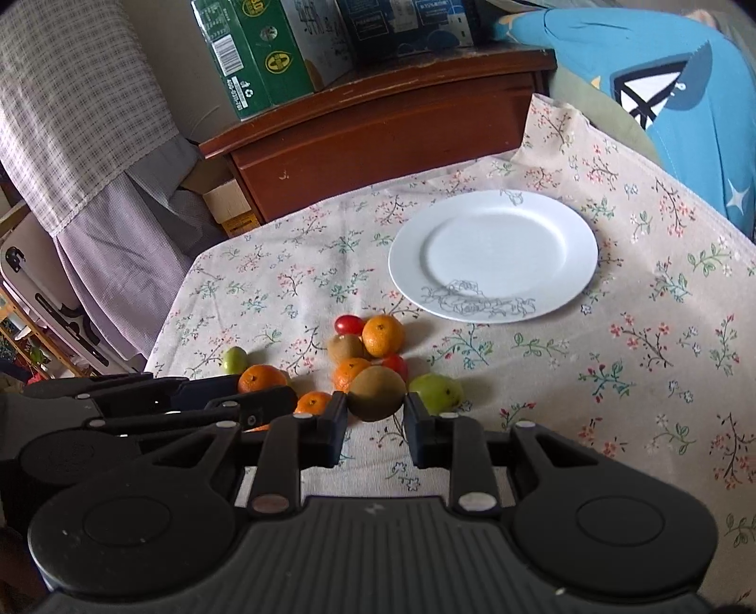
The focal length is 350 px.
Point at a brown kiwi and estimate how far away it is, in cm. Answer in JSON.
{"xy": [377, 393], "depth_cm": 13.9}
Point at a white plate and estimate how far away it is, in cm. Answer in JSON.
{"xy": [581, 246], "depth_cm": 28.1}
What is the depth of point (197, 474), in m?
0.061
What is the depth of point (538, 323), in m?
0.256
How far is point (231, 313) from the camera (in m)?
0.393
